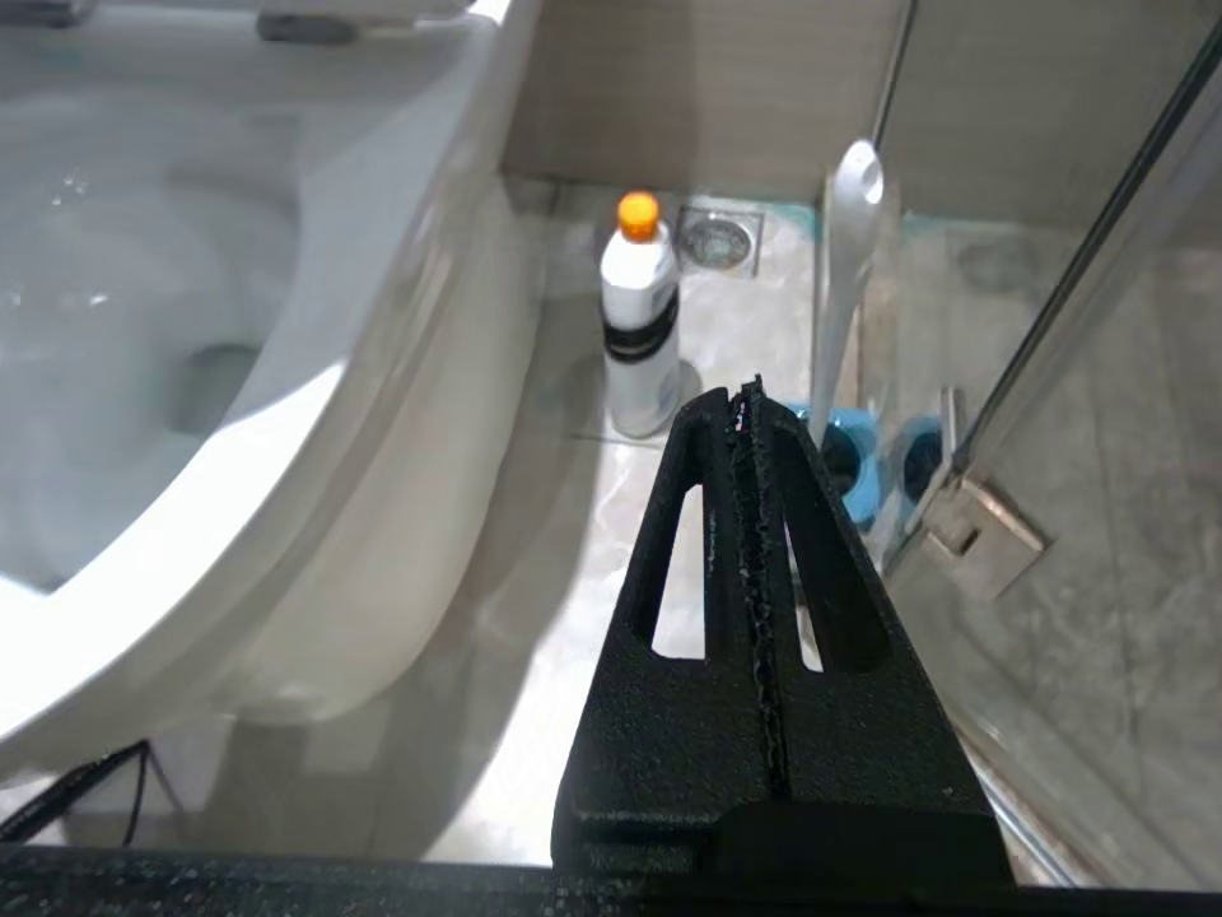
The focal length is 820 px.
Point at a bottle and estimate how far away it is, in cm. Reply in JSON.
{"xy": [637, 259], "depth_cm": 64.2}
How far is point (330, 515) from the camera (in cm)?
42.1
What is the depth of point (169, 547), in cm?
34.2
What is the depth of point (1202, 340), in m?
0.282
